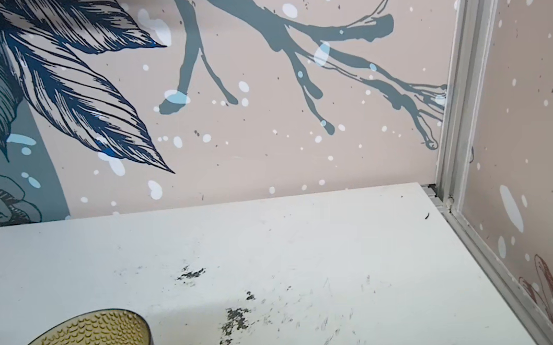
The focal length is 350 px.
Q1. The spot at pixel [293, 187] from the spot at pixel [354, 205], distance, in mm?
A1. Looks like 107 millimetres.

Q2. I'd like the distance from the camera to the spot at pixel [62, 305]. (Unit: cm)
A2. I'd estimate 42.2 centimetres.

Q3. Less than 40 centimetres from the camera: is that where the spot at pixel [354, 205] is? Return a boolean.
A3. False

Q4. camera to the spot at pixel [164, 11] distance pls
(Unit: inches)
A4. 18.7 inches.

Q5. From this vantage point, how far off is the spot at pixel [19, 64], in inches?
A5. Its depth is about 19.9 inches.

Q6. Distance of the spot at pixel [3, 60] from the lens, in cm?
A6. About 50.3 centimetres.

